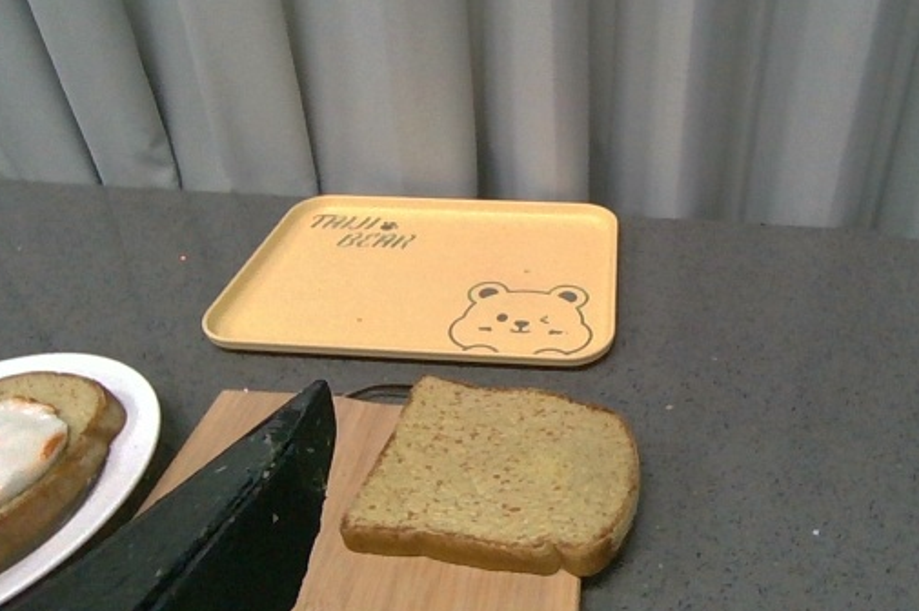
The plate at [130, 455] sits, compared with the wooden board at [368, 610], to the left in the photo.
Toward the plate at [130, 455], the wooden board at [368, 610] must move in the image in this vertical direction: up.
